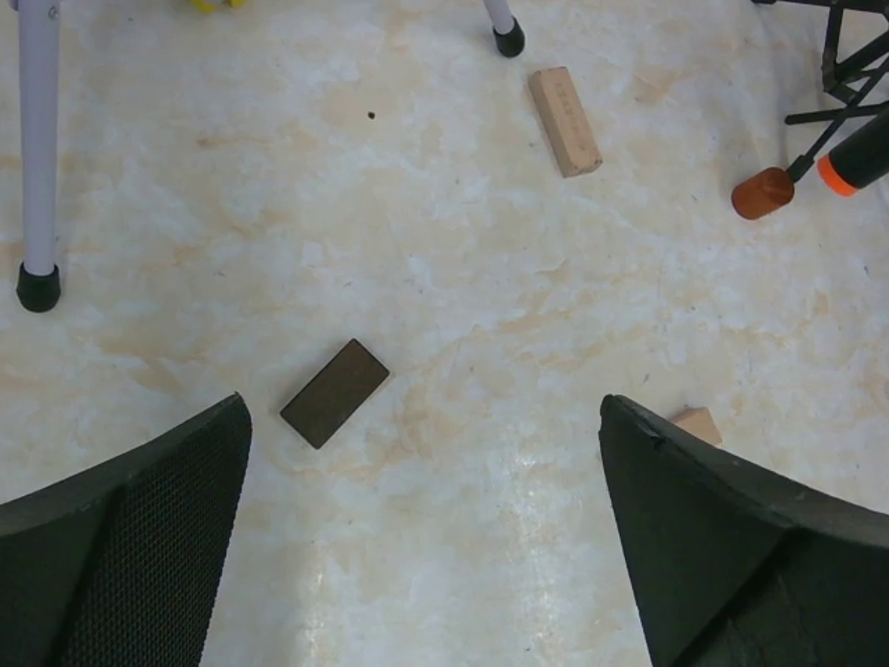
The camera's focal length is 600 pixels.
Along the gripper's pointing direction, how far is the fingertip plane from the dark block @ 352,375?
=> Roughly 12.1 centimeters.
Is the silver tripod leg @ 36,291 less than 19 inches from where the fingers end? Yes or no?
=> Yes.
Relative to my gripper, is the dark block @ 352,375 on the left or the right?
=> Left.
